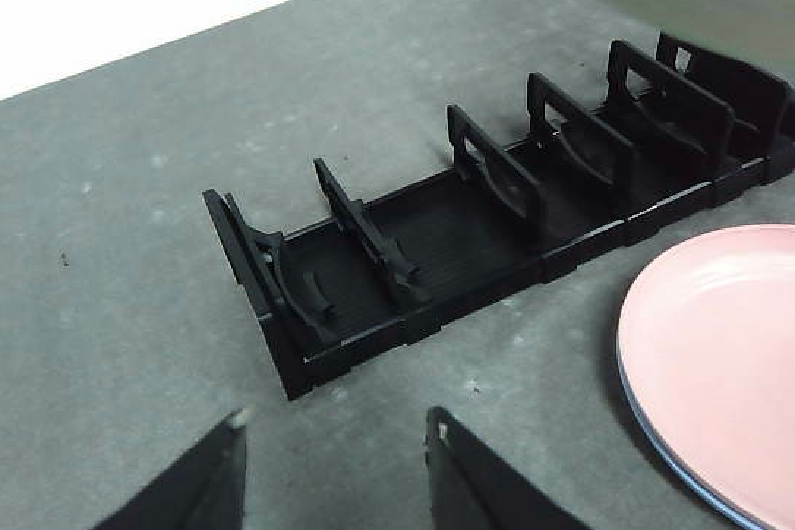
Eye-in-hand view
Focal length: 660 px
> Robot, is the rack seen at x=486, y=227 under 20 centimeters from your finger tips?
nope
